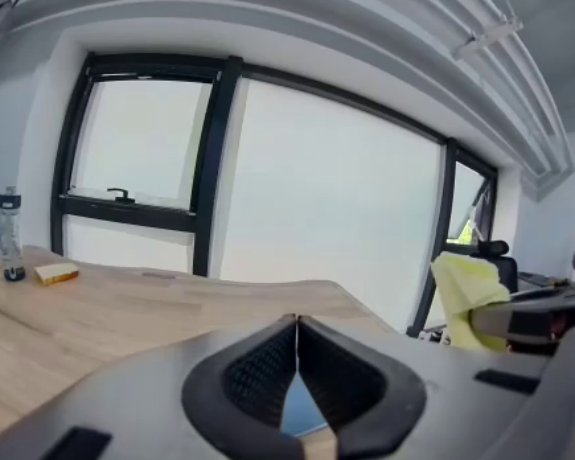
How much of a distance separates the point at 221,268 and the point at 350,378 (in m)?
1.112

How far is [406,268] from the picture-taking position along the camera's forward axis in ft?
4.515

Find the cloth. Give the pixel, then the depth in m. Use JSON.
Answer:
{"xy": [468, 295], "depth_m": 0.138}

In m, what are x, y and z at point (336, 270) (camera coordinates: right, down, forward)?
(0.309, 0.259, 1.239)

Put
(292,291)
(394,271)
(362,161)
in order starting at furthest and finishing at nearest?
(394,271), (362,161), (292,291)

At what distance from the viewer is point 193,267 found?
3.122 feet

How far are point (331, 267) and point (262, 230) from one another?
1.609 feet

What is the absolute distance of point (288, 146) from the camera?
3.500 ft

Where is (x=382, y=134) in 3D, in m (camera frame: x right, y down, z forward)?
(0.644, -0.646, 1.182)

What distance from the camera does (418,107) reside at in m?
0.999

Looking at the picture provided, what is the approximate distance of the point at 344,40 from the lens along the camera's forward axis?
70.5 centimetres

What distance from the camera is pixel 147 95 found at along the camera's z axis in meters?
0.833

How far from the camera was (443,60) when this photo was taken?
2.384 ft

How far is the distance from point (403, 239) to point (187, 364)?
1.549 meters

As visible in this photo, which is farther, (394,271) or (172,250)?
(394,271)

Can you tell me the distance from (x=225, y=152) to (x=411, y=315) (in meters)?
1.848

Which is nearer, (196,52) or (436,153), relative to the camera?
(196,52)

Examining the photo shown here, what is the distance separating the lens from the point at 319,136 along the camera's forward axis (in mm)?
1095
